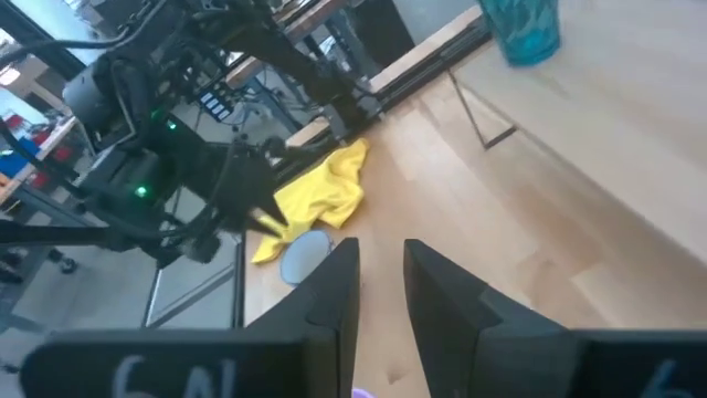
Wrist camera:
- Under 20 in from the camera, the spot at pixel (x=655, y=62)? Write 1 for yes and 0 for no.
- 1
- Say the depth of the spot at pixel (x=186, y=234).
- about 15.2 in
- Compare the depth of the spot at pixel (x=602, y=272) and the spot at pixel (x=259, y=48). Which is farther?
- the spot at pixel (x=259, y=48)
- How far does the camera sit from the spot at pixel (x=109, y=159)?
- about 13.1 in
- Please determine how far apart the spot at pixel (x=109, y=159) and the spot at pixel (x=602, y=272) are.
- about 19.9 in
